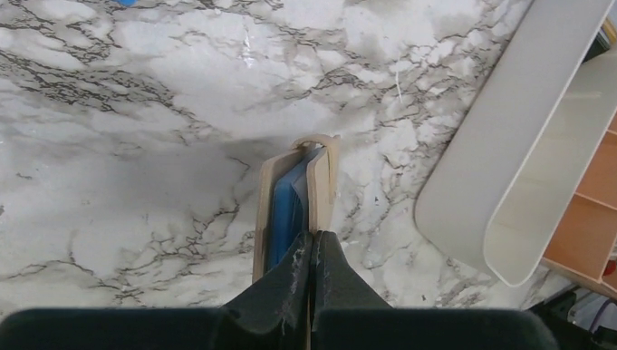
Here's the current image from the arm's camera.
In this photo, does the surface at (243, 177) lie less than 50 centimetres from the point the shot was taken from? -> yep
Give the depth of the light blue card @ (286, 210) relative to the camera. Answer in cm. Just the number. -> 14.6
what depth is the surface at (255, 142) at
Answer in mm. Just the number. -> 259
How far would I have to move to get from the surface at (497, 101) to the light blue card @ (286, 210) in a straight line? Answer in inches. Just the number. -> 10.8
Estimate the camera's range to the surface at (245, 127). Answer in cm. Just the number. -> 25.3
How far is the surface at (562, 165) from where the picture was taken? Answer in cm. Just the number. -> 36.4
